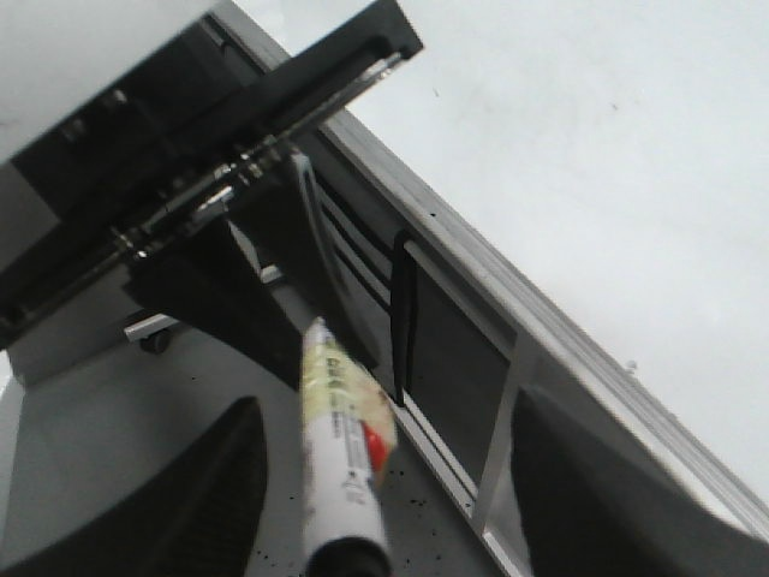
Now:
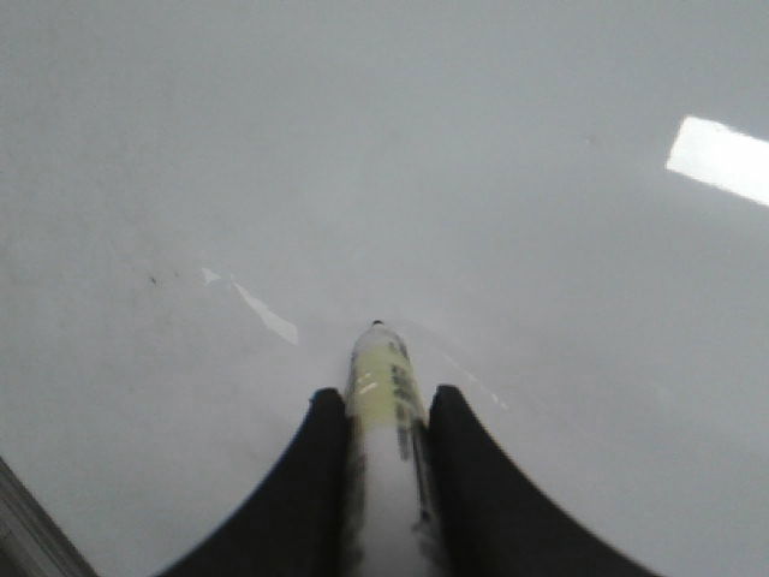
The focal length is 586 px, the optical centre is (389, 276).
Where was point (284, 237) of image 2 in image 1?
[744, 71]
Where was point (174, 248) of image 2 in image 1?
[635, 81]
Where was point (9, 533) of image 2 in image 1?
[487, 274]
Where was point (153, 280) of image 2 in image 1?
[613, 106]
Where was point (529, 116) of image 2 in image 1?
out of view
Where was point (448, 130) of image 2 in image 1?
out of view
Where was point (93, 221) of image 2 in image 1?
[560, 64]
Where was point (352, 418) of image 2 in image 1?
on the gripper
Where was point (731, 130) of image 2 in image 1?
out of view
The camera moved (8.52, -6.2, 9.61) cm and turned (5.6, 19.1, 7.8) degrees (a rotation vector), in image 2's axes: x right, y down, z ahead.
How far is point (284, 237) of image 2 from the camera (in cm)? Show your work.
Same point in image 1: (744, 71)
Lens distortion: small
Corrected for the turn = (744, 71) rotated by (-5.6, -19.1, -7.8) degrees = (487, 126)
Shift in x = 487 − 284 = 203 px
Pixels from centre = 487 − 389 = 98 px
Depth = (focal length × move right − pixels from centre × move ahead) ÷ shift = (586 × 8.52 − 98 × 9.61) ÷ 203 = (4992.72 − 941.78) ÷ 203 = 4050.94 ÷ 203 = 20.0 cm
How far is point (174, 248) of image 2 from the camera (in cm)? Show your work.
Same point in image 1: (635, 81)
Lens distortion: small
Corrected for the turn = (635, 81) rotated by (-5.6, -19.1, -7.8) degrees = (402, 138)
Shift in x = 402 − 174 = 228 px
Pixels from centre = 402 − 389 = 13 px
Depth = (focal length × move right − pixels from centre × move ahead) ÷ shift = (586 × 8.52 − 13 × 9.61) ÷ 228 = (4992.72 − 124.93) ÷ 228 = 4867.79 ÷ 228 = 21.3 cm
